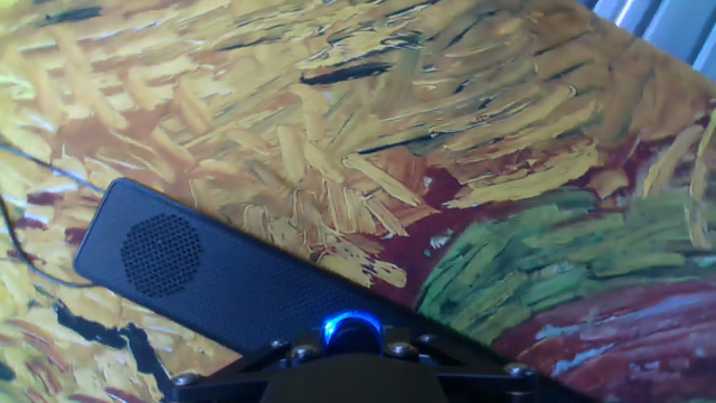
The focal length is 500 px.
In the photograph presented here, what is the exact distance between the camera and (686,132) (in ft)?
1.080

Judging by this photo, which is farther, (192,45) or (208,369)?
(192,45)

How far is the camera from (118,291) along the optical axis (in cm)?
26.5

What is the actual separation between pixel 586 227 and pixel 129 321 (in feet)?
0.961

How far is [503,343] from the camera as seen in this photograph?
311 millimetres

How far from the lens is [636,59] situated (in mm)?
337

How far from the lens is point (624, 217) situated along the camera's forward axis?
0.322m

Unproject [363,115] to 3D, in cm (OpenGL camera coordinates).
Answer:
(0.1, 5.3, -33.3)

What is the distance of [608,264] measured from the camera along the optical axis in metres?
0.318

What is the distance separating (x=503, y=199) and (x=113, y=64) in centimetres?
27.4

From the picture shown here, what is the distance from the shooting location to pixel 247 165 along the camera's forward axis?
0.330 m

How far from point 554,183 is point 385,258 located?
119mm

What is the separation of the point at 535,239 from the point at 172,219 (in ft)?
0.711

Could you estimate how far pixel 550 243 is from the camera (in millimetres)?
320

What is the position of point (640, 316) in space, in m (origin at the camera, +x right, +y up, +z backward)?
(0.172, -0.074, -0.313)

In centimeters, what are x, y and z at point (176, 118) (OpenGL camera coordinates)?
(-12.3, 5.2, -33.5)

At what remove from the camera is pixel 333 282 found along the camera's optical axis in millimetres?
265

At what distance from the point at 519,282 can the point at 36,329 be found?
0.303 m

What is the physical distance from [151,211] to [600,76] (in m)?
0.290

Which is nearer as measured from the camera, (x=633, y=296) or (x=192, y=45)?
(x=633, y=296)

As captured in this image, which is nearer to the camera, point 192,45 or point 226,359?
point 226,359
